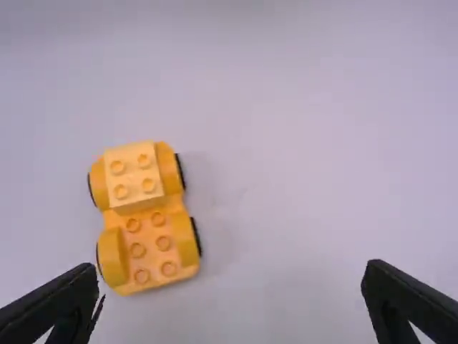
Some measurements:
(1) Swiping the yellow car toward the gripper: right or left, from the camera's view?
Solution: Right
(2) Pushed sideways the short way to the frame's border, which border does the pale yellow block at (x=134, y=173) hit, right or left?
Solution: Left
